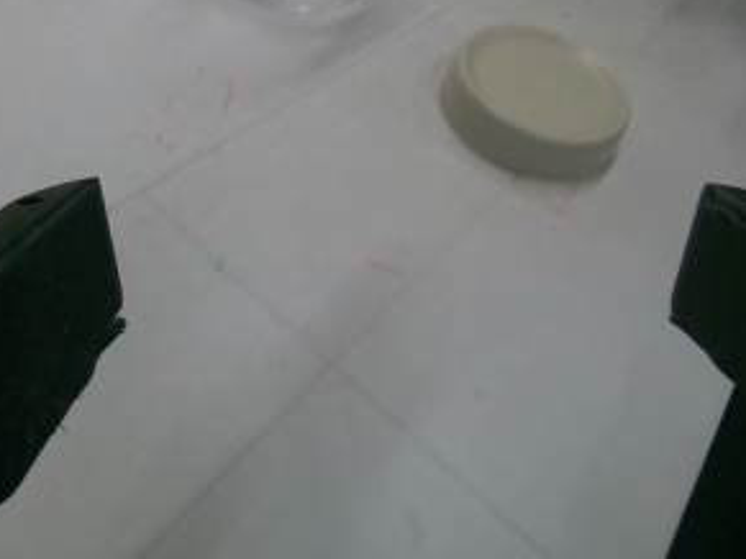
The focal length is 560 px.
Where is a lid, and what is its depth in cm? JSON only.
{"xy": [537, 101], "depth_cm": 24.0}
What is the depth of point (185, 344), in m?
0.17
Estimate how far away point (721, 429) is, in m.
0.19
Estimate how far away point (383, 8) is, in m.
0.29
